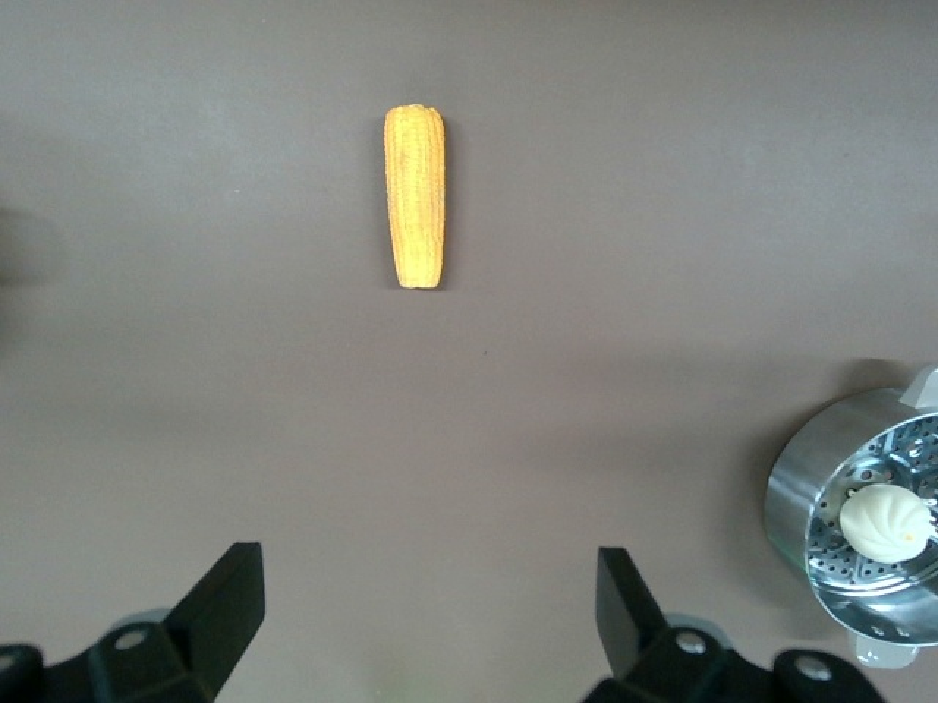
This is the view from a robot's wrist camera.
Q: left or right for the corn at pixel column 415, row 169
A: Left.
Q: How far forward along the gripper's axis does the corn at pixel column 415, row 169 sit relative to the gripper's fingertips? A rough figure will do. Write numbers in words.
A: Three hundred thirty-three millimetres.
